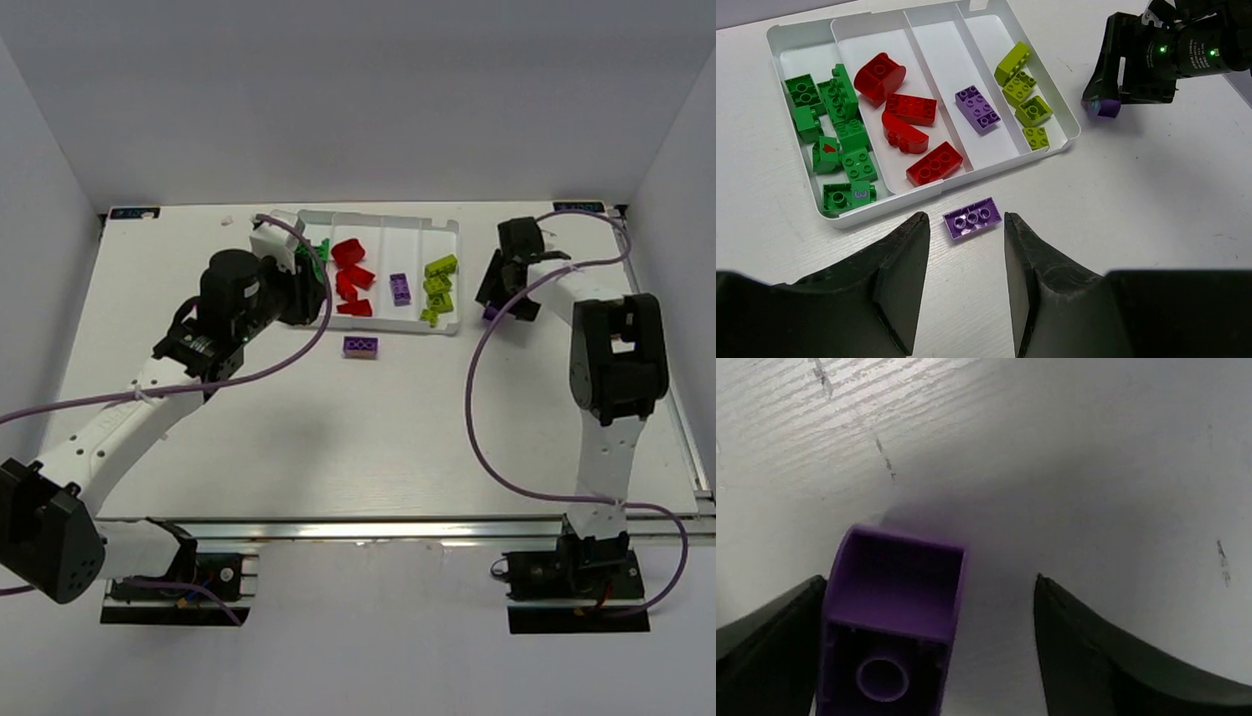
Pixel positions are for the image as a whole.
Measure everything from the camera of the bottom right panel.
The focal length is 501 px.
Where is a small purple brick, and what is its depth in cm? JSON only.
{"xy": [887, 660], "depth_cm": 12.6}
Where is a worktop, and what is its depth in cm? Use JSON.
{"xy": [1080, 375], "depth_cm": 13.5}
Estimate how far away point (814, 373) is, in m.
0.140
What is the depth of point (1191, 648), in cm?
15.7
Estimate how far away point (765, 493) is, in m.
0.153
